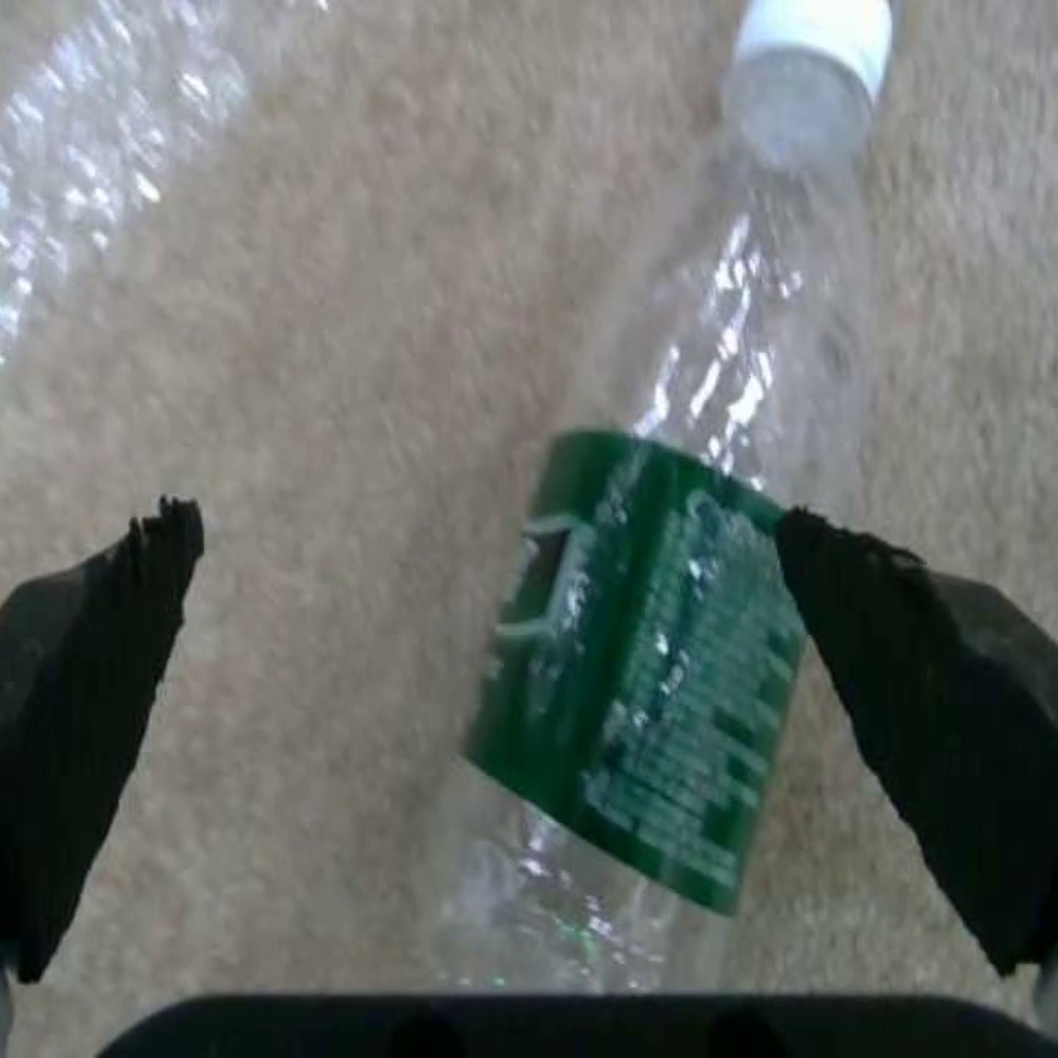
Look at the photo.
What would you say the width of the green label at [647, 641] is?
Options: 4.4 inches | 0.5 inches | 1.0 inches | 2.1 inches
2.1 inches

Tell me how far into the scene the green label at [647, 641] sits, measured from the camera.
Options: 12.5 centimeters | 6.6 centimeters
12.5 centimeters

